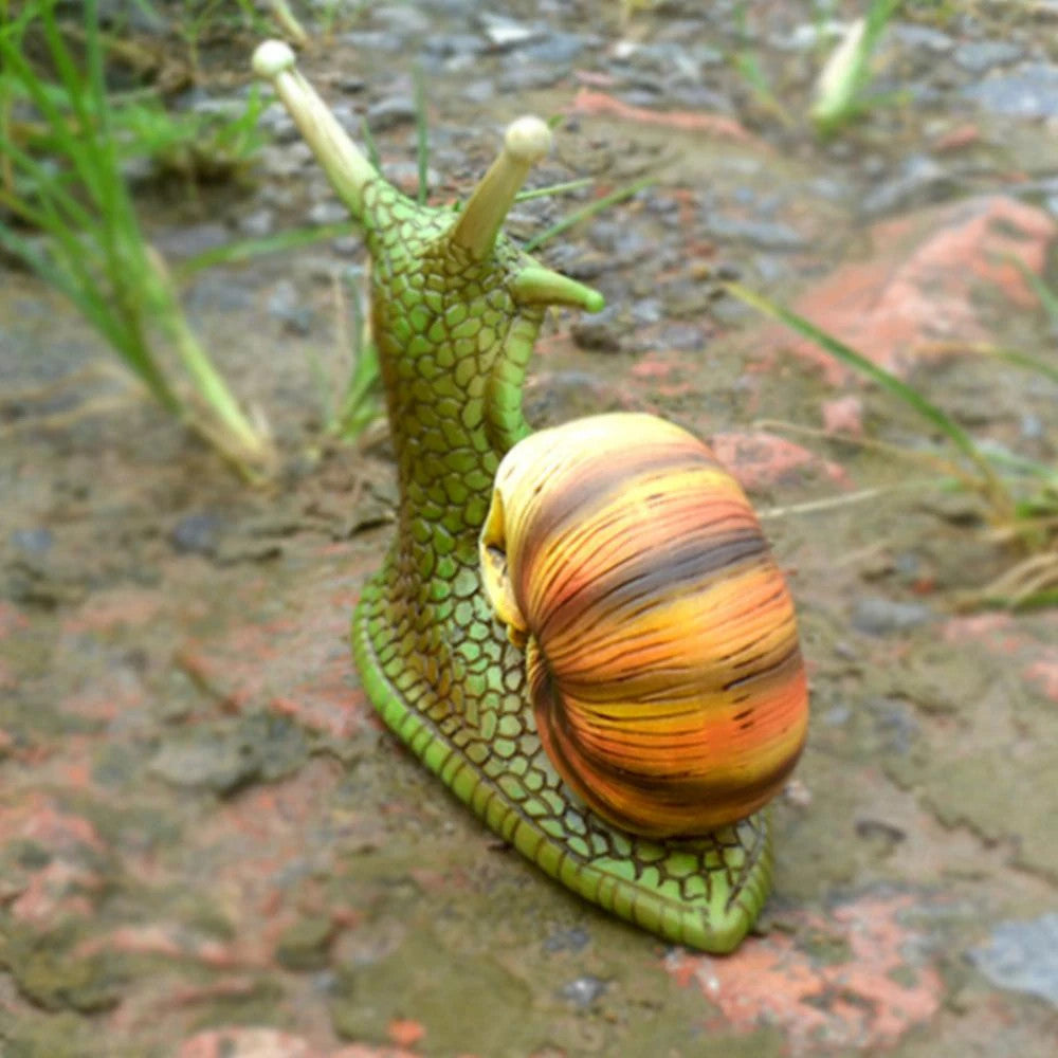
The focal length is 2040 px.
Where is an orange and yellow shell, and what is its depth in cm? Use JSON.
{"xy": [645, 623], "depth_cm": 29.1}
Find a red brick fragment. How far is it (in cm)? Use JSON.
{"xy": [658, 117], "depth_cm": 41.8}
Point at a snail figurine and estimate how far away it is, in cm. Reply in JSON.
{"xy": [559, 581], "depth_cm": 29.7}
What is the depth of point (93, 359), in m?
0.51
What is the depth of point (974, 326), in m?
0.47
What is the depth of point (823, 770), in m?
0.36
